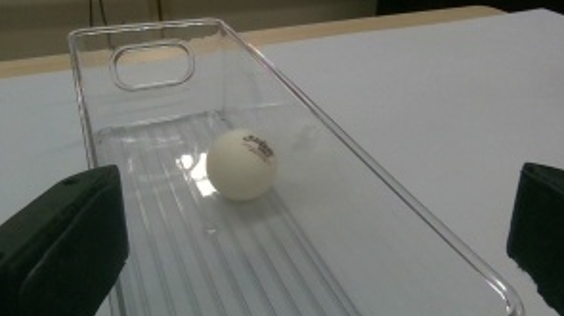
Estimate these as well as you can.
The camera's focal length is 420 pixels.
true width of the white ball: 40 mm
